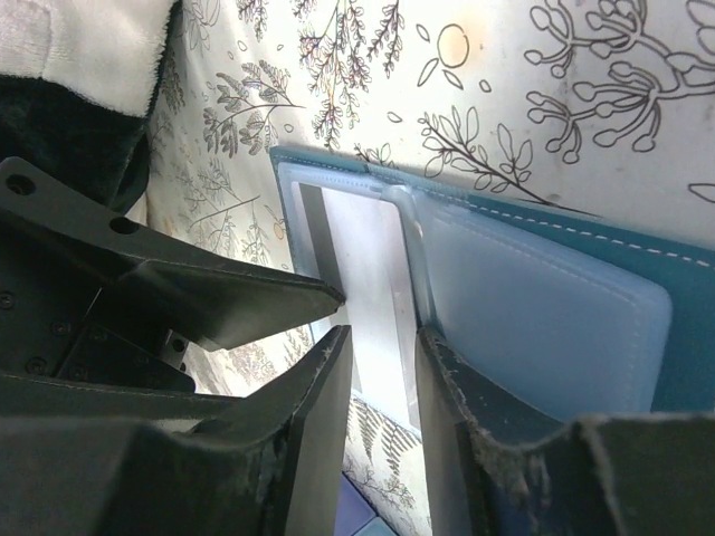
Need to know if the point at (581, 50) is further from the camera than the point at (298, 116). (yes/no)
no
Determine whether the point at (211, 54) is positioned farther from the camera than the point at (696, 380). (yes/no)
yes
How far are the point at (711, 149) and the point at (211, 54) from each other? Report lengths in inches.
approx. 7.6 inches
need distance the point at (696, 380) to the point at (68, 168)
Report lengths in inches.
approx. 11.2 inches
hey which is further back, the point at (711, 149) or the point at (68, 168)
the point at (68, 168)
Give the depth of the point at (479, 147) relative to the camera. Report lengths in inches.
approx. 4.2 inches
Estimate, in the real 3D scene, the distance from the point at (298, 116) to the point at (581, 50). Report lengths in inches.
approx. 4.2 inches
